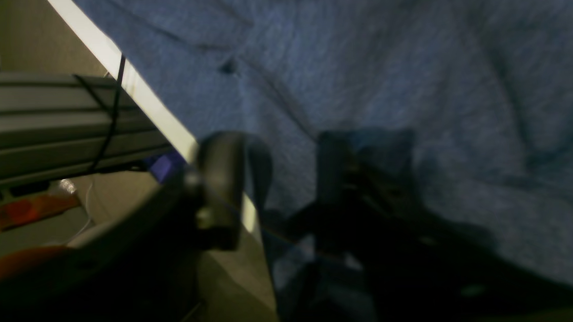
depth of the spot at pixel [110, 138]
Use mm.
Approx. 202mm
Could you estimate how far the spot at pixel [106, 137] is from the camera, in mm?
Approx. 200mm
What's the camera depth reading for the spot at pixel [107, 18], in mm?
Approx. 177mm
